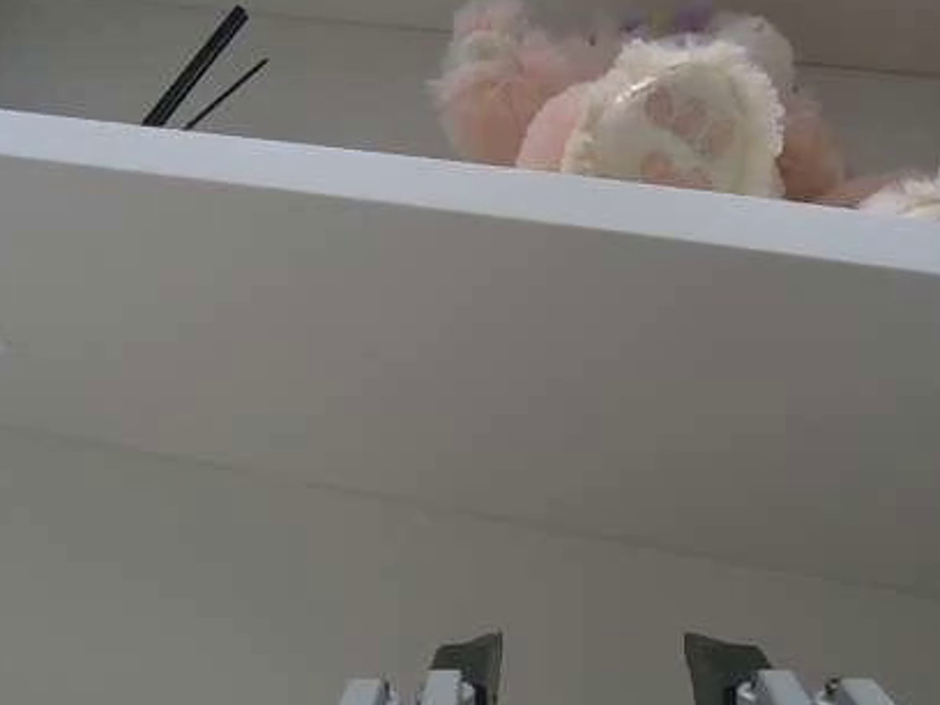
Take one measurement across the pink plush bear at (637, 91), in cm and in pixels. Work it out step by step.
Real span: about 17.4 cm
Opposite edges: (442, 69), (818, 112)
Apparent span = sqrt((818 - 442)^2 + (112 - 69)^2) = 378 px
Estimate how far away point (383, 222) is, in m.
0.25
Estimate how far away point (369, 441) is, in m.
0.39
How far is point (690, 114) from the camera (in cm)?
25.1
